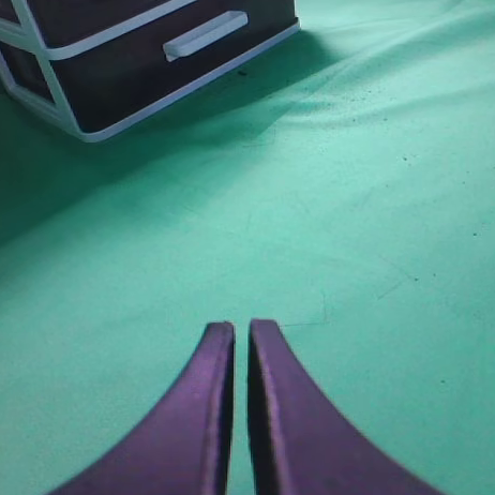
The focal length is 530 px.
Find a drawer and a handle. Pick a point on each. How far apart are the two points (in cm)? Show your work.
Drawer: at (110, 81), depth: about 53.9 cm
Handle: at (201, 36), depth: about 56.5 cm
Difference in the image plane: about 10.7 cm
Depth difference = 56.5 - 53.9 = 2.6 cm
Total distance = sqrt(difference in the image plane^2 + depth difference^2) = sqrt(10.7^2 + 2.6^2) = 11.0 cm
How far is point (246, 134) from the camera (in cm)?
51.7
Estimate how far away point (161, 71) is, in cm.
57.5
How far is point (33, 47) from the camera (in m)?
0.512
